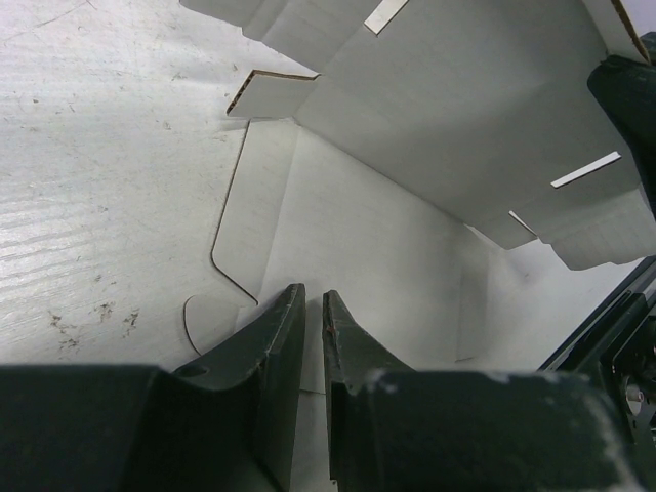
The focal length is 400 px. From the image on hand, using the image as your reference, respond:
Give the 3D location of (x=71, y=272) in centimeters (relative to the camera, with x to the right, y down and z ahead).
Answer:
(-7.3, 0.6, 11.4)

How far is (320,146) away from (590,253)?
0.146 metres

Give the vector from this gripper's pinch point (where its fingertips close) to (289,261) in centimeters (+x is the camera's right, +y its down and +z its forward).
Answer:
(-0.9, -1.3, 0.7)

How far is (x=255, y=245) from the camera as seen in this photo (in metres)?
0.149

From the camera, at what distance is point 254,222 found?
15.1 centimetres

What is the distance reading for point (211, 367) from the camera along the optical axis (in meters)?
0.076

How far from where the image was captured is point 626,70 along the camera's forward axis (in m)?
0.124

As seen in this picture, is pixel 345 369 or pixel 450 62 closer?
pixel 345 369

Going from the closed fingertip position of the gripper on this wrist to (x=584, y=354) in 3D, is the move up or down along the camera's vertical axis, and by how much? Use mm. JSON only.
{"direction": "down", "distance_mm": 60}

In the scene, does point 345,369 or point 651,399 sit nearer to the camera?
point 345,369

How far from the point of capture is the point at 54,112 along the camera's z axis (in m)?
0.118

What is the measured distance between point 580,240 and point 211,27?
7.63 inches

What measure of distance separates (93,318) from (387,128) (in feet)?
0.417

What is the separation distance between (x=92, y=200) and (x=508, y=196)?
175 millimetres

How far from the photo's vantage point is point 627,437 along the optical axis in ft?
0.992

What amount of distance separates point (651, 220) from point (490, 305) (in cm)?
8.8

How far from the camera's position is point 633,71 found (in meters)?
0.123

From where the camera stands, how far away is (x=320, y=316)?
16.2 cm

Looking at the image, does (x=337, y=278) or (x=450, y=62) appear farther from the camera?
(x=337, y=278)

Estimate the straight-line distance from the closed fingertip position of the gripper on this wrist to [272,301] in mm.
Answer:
15

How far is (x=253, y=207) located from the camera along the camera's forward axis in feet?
0.496

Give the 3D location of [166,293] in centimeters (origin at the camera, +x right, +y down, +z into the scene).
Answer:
(-5.1, 1.4, 12.8)

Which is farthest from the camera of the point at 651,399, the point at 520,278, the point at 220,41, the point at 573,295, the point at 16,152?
the point at 651,399

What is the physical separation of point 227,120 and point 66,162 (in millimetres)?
57

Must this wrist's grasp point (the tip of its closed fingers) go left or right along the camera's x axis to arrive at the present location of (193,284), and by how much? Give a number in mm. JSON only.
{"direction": "left", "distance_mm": 39}

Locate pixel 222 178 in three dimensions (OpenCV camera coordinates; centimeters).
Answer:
(-3.7, -2.6, 14.6)

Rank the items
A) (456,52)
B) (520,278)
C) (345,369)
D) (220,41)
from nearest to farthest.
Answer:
(345,369), (456,52), (220,41), (520,278)
